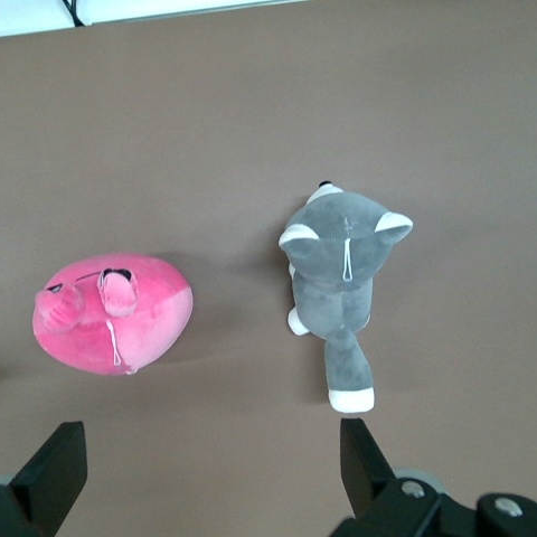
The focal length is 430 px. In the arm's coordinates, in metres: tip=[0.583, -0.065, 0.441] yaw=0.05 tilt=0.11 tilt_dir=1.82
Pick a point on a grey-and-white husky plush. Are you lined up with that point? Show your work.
Grey-and-white husky plush: at (340, 270)
Spot straight below the gripper: (238, 309)
Error right in the picture: about 0.114 m
Error up in the picture: about 0.054 m
Picture right, in the arm's axes = (cos(yaw), sin(yaw)) = (cos(0.05), sin(0.05)) = (0.999, 0.050)
Picture up, in the arm's axes = (-sin(yaw), cos(yaw)) = (-0.050, 0.999)
Move = error right * picture right + error up * picture up = 0.114 * (0.999, 0.050) + 0.054 * (-0.050, 0.999) = (0.111, 0.060) m
Target = tip + move = (0.583, -0.065) + (0.111, 0.060) = (0.694, -0.005) m
Length of the move = sqrt(0.111^2 + 0.060^2) = 0.126 m
Lined up (within 0.02 m)? 0.126 >= 0.02, so no
